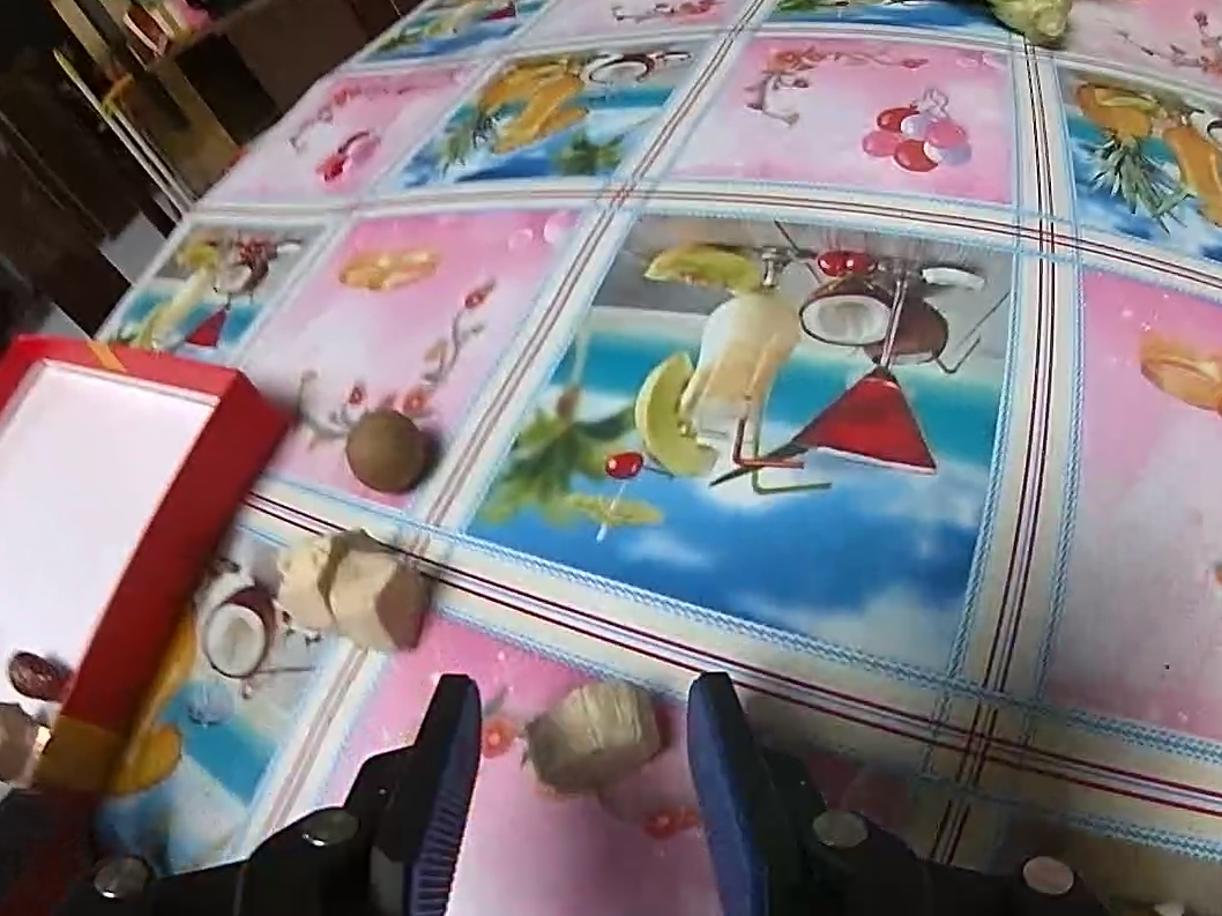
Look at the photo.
Is the 40 mm finger gap wide enough to fit the beige chunk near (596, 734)? Answer yes or no.

yes

Moving the beige chunk toward the brown round fruit near (385, 452): is that a move to the left or to the right in this view?

left

is the beige chunk down or up from the brown round fruit near (385, 452) in the photo? one word answer

down

Is the brown round fruit near (385, 452) narrow enough for gripper fingers that max out at 13 mm? Answer yes or no.

no

